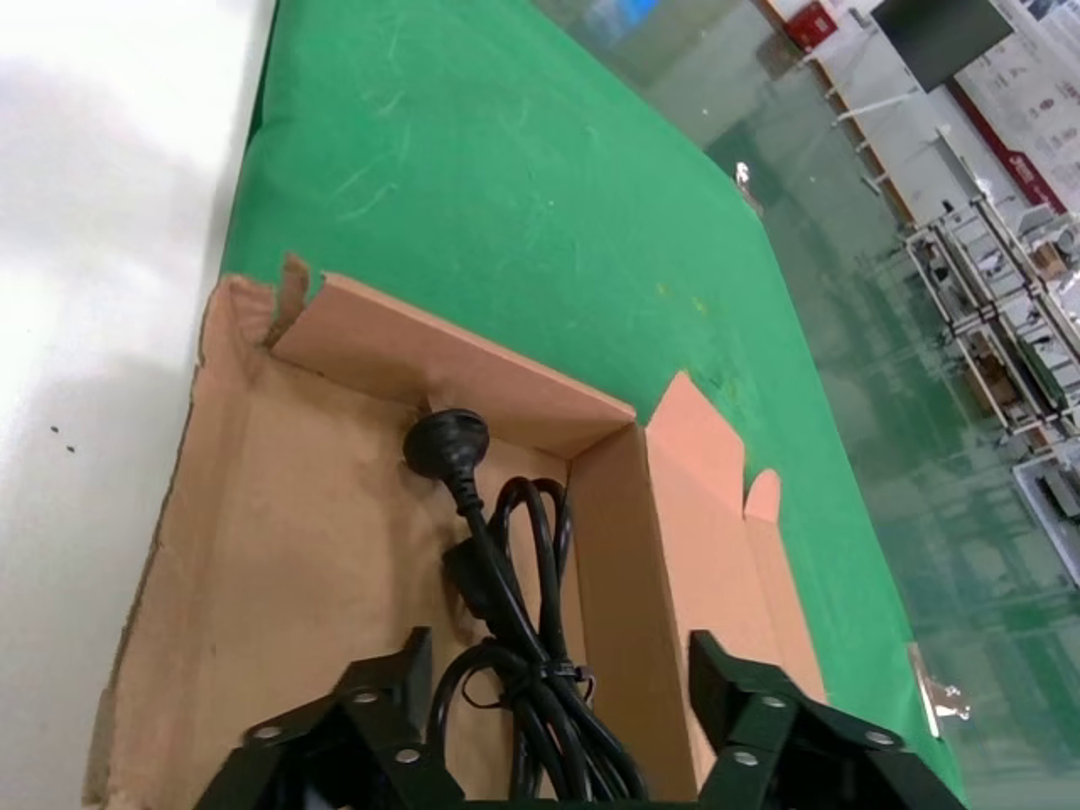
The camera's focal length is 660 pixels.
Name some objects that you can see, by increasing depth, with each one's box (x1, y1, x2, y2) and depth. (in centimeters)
black power cable: [403, 410, 648, 800]; 21.7 cm
brown cardboard box: [84, 258, 824, 810]; 24.3 cm
brown cardboard box: [964, 332, 1019, 415]; 444.2 cm
metal shelf rack: [904, 196, 1080, 444]; 452.8 cm
brown cardboard box: [1031, 243, 1066, 282]; 462.3 cm

